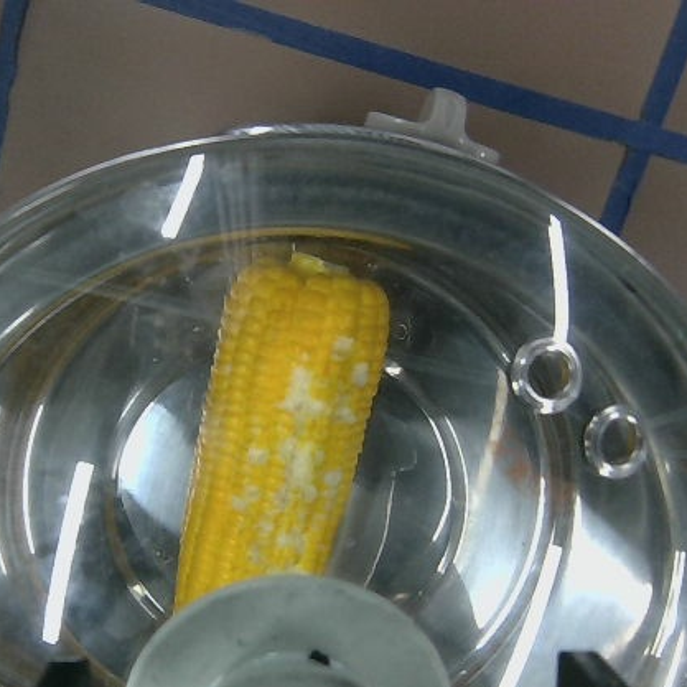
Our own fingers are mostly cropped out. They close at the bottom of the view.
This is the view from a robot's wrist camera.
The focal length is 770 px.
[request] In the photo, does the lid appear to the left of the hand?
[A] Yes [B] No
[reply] [B]
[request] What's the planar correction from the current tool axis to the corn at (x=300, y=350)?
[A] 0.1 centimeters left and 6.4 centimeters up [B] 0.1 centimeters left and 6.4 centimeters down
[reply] [A]
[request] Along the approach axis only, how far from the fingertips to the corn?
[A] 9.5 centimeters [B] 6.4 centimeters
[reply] [B]
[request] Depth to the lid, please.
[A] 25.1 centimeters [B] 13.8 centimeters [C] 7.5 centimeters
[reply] [A]
